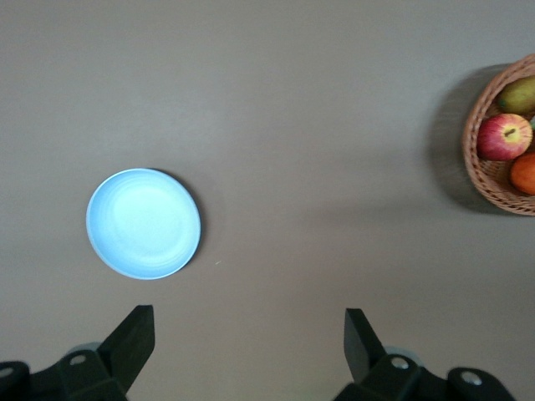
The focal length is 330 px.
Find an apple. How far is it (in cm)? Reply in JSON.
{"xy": [506, 134], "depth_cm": 47.7}
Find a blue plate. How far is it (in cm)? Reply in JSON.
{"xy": [142, 219], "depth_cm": 58.1}
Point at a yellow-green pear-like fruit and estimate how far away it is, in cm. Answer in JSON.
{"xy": [517, 96], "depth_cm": 47.6}
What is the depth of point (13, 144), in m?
0.566
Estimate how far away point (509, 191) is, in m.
0.528
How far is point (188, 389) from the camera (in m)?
0.651
